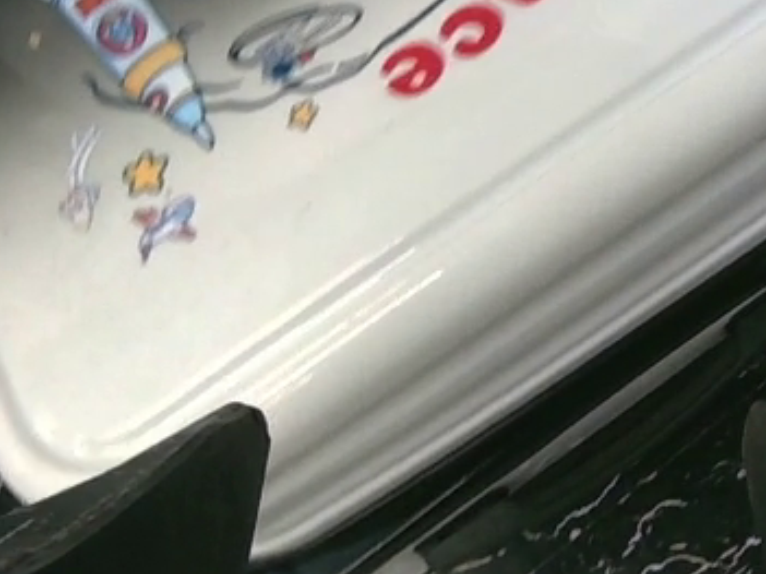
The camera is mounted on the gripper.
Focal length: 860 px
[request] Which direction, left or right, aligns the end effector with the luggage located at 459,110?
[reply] left
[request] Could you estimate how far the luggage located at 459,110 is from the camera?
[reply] 265mm
